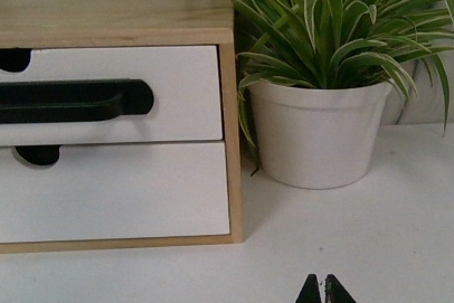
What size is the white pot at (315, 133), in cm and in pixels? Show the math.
Actual span ≈ 13.8 cm
Edges: (257, 135), (374, 136)
Span in the image = √((374 - 257)² + (136 - 135)²) = 117 px
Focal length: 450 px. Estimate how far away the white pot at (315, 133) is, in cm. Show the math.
Depth = focal length × actual span / span in the image = 450 × 13.8 / 117 = 53.1 cm
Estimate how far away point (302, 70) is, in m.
0.51
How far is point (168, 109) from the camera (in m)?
0.36
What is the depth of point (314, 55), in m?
0.49
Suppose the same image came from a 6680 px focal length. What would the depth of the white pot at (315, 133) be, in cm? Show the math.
Depth = focal length × actual span / span in the image = 6680 × 13.8 / 117 = 787.9 cm
